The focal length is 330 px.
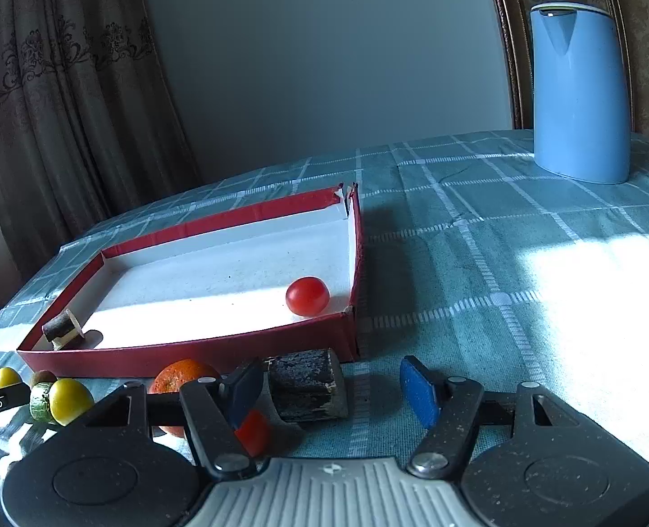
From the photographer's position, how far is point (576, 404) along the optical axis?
0.373 feet

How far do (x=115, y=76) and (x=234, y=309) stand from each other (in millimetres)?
1260

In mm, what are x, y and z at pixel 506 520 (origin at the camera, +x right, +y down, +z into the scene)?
(28, 39, 35)

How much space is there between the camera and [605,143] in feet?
0.92

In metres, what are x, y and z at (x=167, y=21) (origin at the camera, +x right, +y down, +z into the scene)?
(-0.640, -0.998, 1.005)

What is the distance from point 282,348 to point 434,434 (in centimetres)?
11.8

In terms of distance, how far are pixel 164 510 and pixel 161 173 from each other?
1.38 m

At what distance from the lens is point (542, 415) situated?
6.8 centimetres

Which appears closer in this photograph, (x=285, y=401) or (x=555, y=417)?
(x=555, y=417)

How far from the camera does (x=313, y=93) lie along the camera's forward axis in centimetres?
104.7

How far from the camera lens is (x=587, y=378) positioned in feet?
0.40

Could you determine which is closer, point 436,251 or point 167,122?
point 436,251

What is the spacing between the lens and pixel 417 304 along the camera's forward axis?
208 millimetres

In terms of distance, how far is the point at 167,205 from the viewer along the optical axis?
2.037 ft

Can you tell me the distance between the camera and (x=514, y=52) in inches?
26.48

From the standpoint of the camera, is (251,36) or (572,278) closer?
(572,278)

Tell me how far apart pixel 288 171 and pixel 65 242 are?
78.9cm

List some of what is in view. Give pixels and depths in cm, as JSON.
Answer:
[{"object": "cherry tomato", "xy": [307, 297], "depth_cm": 21.2}, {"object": "blue kettle", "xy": [578, 91], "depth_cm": 27.5}, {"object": "checked tablecloth", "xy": [515, 262], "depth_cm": 21.8}]
